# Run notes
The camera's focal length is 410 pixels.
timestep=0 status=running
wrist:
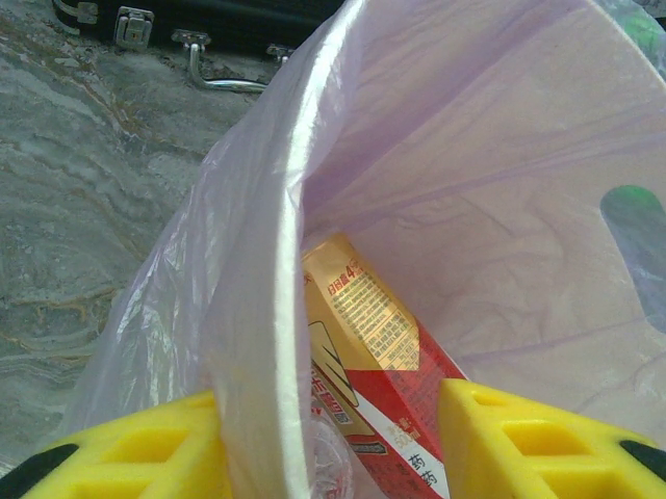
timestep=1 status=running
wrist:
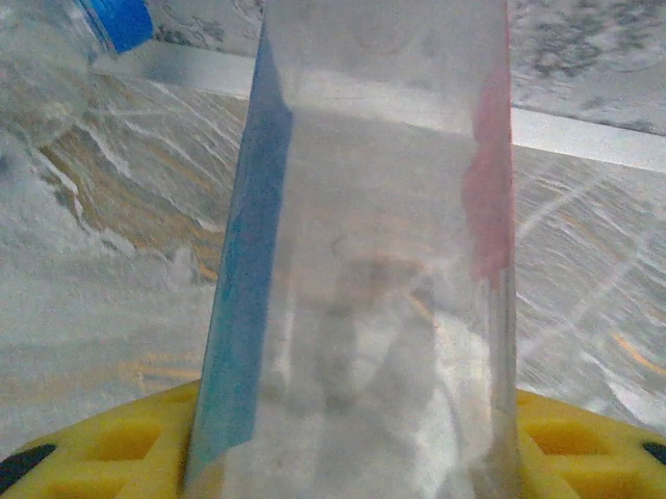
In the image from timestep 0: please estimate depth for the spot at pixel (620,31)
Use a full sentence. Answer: Along the camera's viewing axis, the spot at pixel (620,31) is 164 millimeters out.
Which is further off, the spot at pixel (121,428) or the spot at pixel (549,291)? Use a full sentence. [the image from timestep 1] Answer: For the spot at pixel (121,428) versus the spot at pixel (549,291), the deeper object is the spot at pixel (549,291).
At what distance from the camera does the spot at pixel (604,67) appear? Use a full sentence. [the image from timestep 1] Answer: The range from the camera to the spot at pixel (604,67) is 164 millimeters.
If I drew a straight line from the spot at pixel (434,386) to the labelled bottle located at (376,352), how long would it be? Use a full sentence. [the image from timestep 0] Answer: Going straight from the spot at pixel (434,386) to the labelled bottle located at (376,352) covers 34 millimeters.
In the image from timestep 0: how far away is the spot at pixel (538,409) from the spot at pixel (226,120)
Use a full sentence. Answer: The estimated distance from the spot at pixel (538,409) to the spot at pixel (226,120) is 391 millimeters.
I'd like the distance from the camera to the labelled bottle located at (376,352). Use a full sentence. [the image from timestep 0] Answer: The labelled bottle located at (376,352) is at a depth of 196 millimeters.
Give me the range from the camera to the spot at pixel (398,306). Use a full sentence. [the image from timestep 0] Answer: The spot at pixel (398,306) lies at roughly 212 millimeters from the camera.
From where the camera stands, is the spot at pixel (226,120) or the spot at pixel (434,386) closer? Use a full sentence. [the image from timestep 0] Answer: The nearer to the camera, of the spot at pixel (226,120) and the spot at pixel (434,386), is the spot at pixel (434,386).
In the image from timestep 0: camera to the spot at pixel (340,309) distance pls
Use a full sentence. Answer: The distance from the camera to the spot at pixel (340,309) is 197 millimeters.
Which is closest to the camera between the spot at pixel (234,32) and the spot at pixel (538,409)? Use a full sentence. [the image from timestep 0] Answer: Of the spot at pixel (234,32) and the spot at pixel (538,409), the camera is closer to the spot at pixel (538,409).
